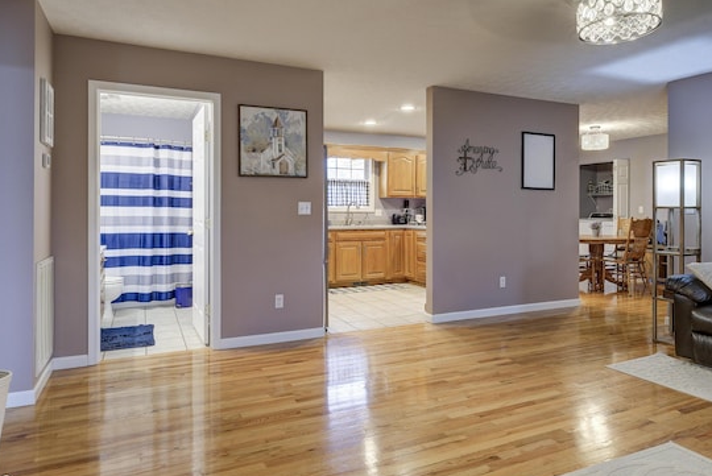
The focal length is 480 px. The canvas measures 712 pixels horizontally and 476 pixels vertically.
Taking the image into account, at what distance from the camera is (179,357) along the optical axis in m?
3.73

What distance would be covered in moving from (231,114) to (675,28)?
130 inches

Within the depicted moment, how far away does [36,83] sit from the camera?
9.27ft

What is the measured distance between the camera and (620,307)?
5494 mm

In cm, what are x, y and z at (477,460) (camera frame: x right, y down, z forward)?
(55, 100, 216)

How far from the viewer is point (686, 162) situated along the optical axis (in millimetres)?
4019

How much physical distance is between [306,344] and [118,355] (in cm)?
147

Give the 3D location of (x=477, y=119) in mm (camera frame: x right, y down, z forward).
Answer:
(1294, -1260, 4987)

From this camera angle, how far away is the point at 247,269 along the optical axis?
4020mm

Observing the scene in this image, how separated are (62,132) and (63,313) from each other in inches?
50.5

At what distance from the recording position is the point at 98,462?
7.19 ft

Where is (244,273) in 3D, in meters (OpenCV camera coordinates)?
(-0.93, 0.30, 4.01)

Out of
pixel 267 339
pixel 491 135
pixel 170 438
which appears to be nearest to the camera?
pixel 170 438

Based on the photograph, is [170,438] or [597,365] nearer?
[170,438]

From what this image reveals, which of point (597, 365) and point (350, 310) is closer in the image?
point (597, 365)

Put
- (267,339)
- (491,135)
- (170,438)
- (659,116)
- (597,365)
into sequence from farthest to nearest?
1. (659,116)
2. (491,135)
3. (267,339)
4. (597,365)
5. (170,438)

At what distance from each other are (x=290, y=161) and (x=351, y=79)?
1.06m

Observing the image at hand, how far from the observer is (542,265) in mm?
5416

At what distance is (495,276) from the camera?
17.0ft

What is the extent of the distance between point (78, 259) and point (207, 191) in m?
1.07

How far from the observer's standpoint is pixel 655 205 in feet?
13.5

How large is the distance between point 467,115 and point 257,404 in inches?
140

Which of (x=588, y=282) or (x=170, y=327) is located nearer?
(x=170, y=327)
